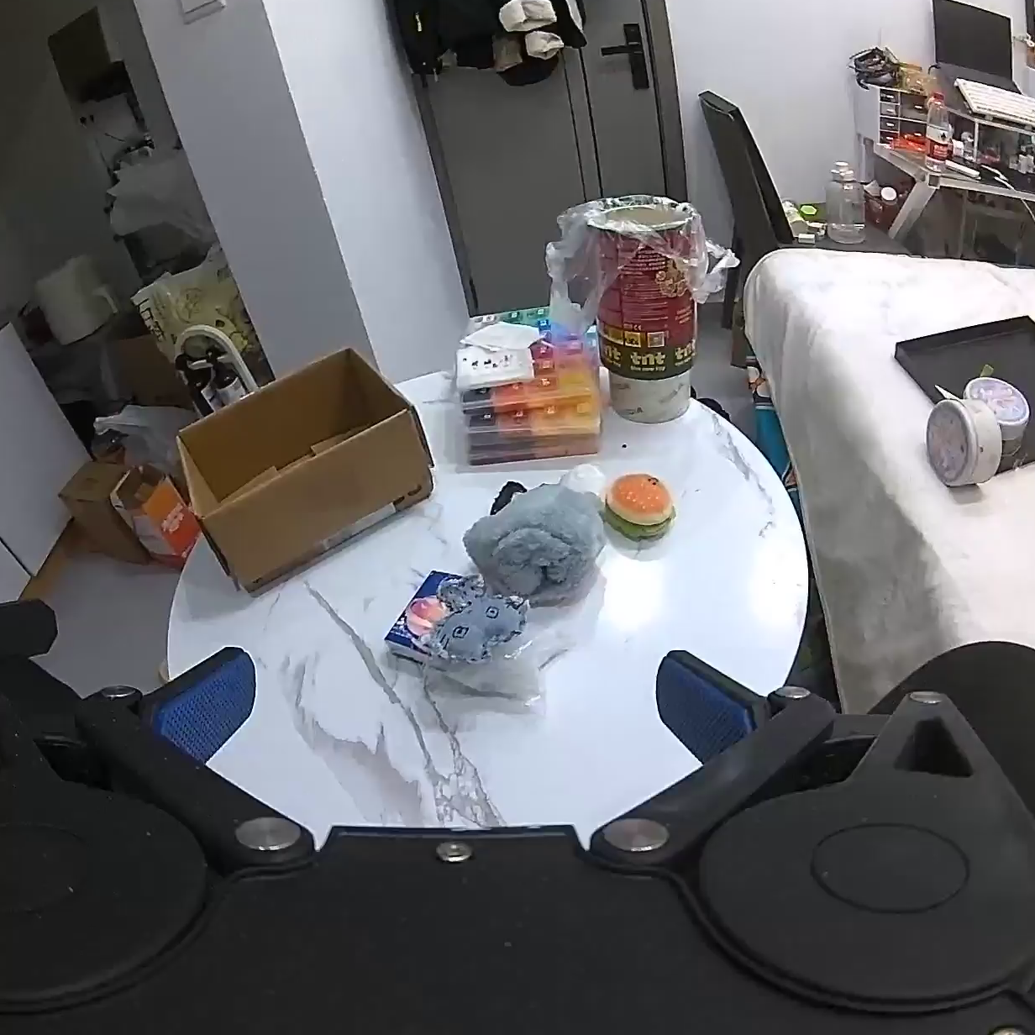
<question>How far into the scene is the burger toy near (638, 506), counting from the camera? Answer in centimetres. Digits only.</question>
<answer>48</answer>
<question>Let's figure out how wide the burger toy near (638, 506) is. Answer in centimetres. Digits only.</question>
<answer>6</answer>
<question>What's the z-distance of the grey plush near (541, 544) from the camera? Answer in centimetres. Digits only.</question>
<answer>42</answer>
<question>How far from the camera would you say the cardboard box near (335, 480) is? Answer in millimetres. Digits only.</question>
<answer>514</answer>
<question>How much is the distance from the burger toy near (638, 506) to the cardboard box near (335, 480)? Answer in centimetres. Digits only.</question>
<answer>25</answer>
